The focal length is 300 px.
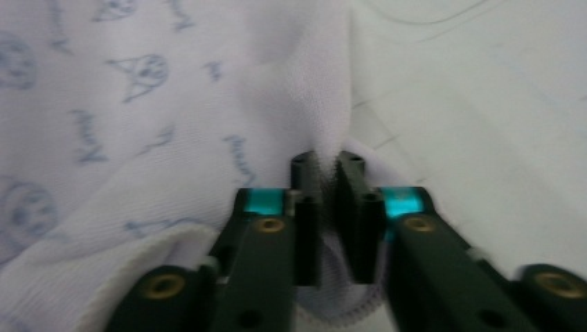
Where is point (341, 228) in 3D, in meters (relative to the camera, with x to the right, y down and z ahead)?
(0.014, 0.019, 0.089)

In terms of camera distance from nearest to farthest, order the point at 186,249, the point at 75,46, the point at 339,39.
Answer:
the point at 186,249, the point at 339,39, the point at 75,46

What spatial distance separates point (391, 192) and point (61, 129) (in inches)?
5.06

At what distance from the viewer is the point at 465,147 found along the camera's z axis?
112 mm

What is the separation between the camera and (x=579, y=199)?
0.332ft

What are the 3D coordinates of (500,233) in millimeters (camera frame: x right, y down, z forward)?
(70, 23, 100)

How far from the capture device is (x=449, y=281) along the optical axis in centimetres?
5.2

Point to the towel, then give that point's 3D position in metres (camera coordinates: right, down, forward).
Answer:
(208,118), at (-0.032, -0.018, 0.115)

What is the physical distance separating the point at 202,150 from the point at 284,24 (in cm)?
6.6

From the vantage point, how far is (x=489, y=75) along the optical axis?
122 millimetres

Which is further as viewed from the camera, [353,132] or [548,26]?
[548,26]

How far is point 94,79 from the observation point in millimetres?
130

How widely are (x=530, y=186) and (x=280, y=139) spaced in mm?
89

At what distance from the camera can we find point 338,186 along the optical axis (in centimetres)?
9.2

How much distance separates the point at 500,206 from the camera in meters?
0.103

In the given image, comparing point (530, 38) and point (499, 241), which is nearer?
point (499, 241)

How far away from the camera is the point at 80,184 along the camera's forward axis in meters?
0.111

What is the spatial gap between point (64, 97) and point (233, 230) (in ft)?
0.358
